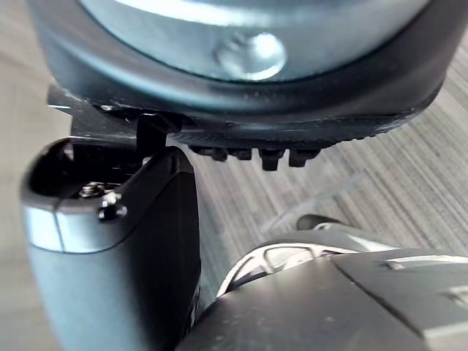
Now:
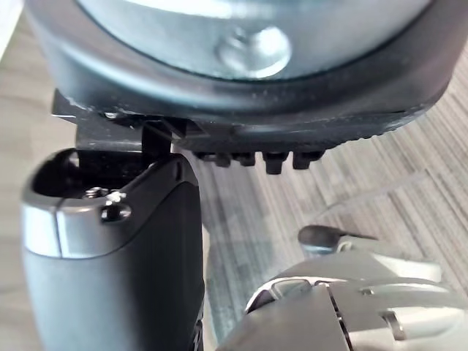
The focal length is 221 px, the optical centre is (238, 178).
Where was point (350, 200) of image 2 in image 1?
[299, 207]
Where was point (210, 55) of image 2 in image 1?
moved
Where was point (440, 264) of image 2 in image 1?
hidden
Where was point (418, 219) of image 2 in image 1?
[363, 219]
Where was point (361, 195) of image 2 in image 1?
[309, 201]
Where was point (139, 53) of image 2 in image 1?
moved
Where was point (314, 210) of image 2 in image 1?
[267, 221]
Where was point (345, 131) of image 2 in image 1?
on the gripper
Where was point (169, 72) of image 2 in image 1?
moved
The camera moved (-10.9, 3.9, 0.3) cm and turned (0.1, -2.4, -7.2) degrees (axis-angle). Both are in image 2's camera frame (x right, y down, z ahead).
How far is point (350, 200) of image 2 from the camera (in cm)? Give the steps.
In image 1: (299, 207)
Lens distortion: small
Without the rotation = (299, 207) rotated by (-0.1, 2.4, 7.2) degrees = (305, 216)
Shift in x = 305 − 350 = -45 px
Pixels from centre = 305 − 238 = 67 px
Depth = (focal length × move right − pixels from centre × move ahead) ÷ shift = (221 × (-10.9) − 67 × 0.3) ÷ (-45) = (-2408.9 − 20.1) ÷ (-45) = -2429 ÷ (-45) = 54.0 cm
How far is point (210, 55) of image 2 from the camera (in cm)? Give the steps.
In image 1: it moved, so can't triangulate
Depth ≈ 4.4 cm
